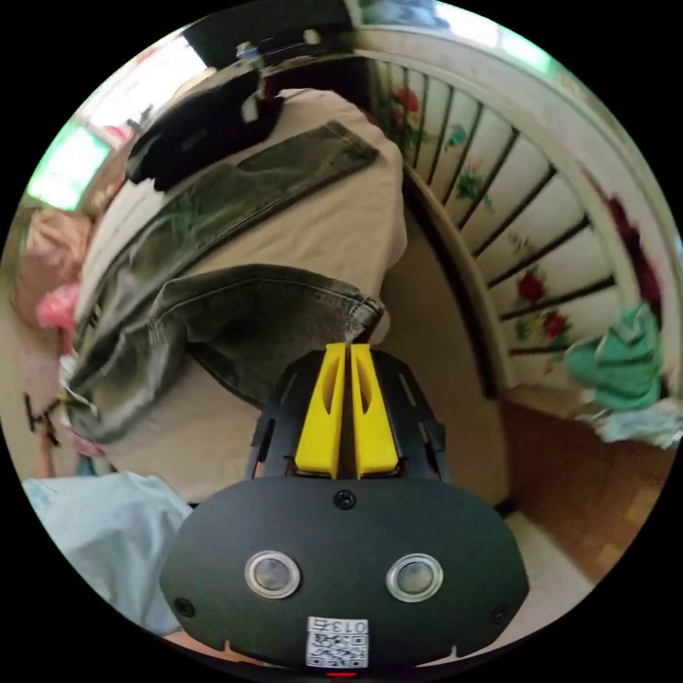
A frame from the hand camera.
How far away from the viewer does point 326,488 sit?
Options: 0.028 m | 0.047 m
0.047 m
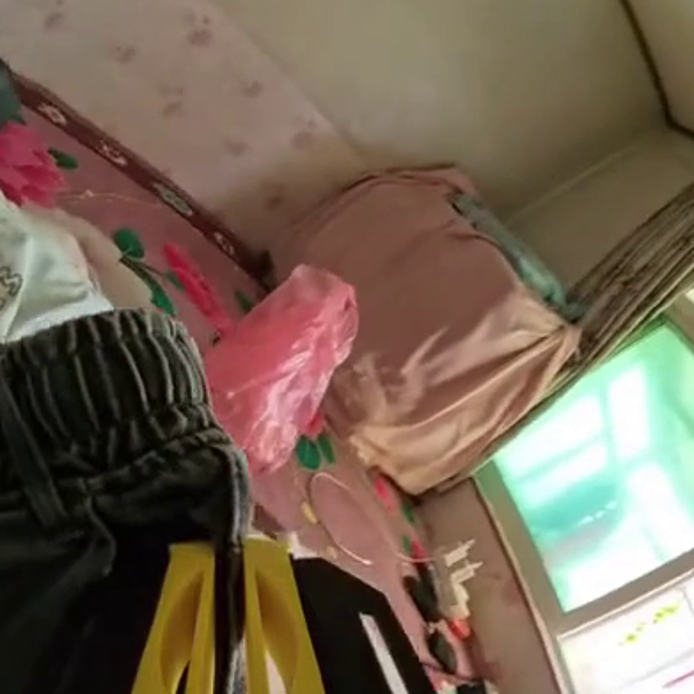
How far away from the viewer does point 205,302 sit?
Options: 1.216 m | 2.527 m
1.216 m
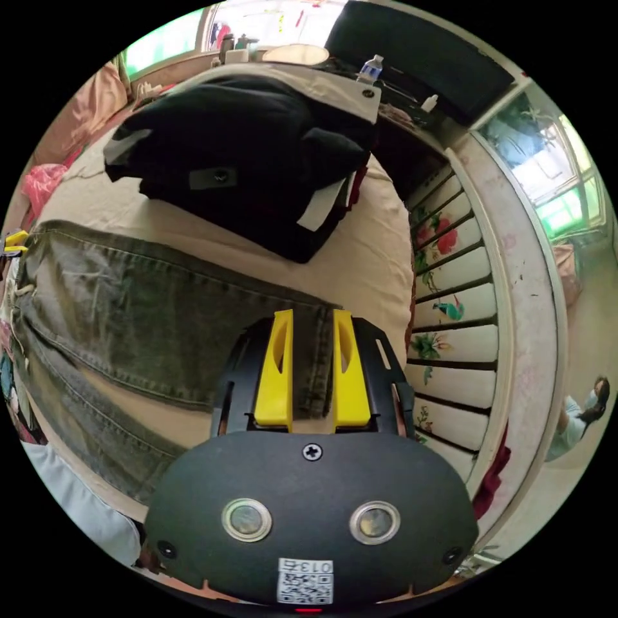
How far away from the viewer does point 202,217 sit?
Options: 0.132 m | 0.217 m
0.217 m
